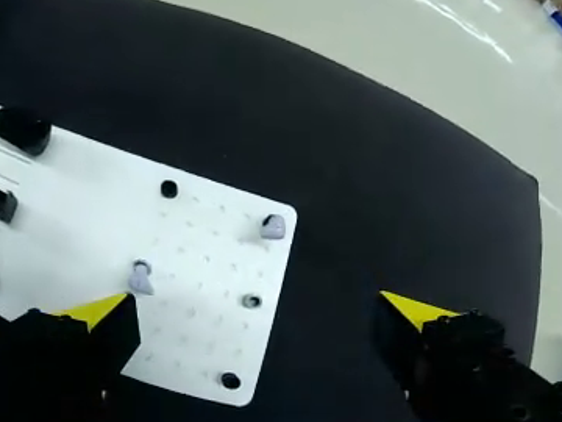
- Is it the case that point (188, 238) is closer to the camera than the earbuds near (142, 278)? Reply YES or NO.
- NO
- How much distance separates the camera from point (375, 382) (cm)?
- roughly 24.9 centimetres
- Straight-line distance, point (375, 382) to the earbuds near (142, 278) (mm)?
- roughly 205 millimetres
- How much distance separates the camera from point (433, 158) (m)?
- roughly 0.339 metres
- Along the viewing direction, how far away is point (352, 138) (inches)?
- roughly 12.2 inches
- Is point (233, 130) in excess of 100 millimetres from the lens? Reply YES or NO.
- YES
